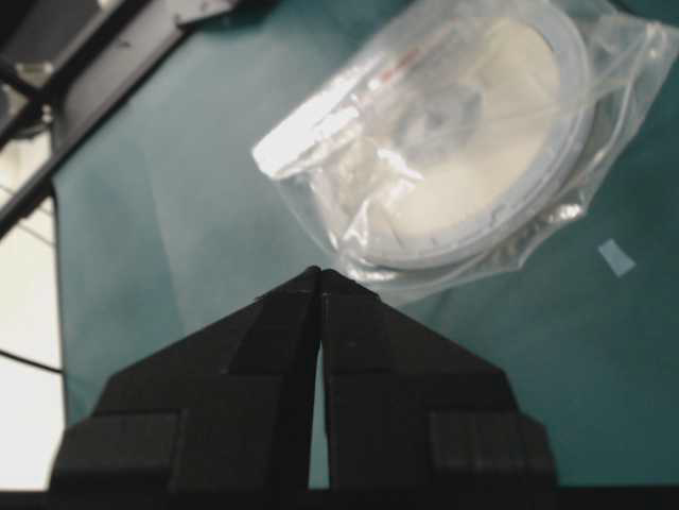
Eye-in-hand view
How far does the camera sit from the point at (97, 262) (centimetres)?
Depth: 57.0 centimetres.
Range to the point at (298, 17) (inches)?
It's about 20.8 inches away.
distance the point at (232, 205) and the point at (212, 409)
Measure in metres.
0.413 metres or so.
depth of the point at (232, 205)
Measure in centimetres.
That's 48.6 centimetres.
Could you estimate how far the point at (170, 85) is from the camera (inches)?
It's about 24.1 inches away.
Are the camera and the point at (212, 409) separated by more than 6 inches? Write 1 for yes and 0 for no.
0
